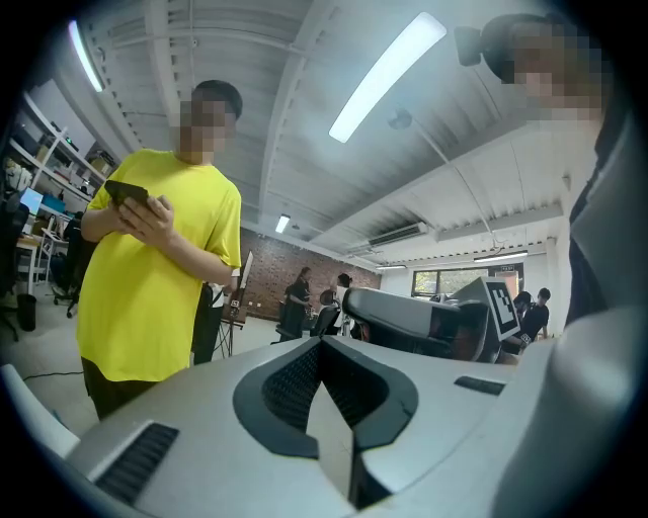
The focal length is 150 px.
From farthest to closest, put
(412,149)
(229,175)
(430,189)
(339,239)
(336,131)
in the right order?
(339,239) > (229,175) > (430,189) > (412,149) > (336,131)

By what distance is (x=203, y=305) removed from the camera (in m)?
0.989

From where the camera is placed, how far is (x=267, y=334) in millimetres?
3021

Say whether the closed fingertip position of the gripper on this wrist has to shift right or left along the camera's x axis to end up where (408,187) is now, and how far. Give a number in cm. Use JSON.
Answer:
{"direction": "right", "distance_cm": 111.9}

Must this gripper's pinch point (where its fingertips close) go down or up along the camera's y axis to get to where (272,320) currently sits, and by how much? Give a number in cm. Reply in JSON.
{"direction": "down", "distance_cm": 173.4}

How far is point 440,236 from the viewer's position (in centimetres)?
285.2

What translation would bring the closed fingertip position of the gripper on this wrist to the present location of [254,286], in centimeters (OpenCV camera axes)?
(-196.1, 74.6, 398.2)

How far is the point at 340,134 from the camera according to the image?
43.64 inches

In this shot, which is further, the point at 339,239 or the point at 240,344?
the point at 339,239

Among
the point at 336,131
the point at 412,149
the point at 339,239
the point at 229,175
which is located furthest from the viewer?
the point at 339,239

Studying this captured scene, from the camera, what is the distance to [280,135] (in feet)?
5.201

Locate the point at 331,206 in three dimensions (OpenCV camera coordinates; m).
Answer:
(0.162, -1.064, 3.042)

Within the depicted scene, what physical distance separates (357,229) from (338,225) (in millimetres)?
656

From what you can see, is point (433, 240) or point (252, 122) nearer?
point (252, 122)

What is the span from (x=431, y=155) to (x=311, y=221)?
2961 mm

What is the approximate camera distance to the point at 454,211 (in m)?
2.153

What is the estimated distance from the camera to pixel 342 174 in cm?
210.8

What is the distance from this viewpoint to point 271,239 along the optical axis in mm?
4498

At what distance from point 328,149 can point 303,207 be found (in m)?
1.709

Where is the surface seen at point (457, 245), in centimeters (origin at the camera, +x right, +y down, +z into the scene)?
(343.3, -34.5, 321.0)

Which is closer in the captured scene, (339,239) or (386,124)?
(386,124)

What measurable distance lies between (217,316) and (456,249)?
5.152m

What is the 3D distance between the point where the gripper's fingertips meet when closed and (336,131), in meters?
1.515

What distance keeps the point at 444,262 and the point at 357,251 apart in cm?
279.8

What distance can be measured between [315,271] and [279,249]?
1330 mm

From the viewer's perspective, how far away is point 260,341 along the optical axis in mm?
2533

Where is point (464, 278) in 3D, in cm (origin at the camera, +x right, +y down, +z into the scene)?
(429.3, 61.4, 370.0)
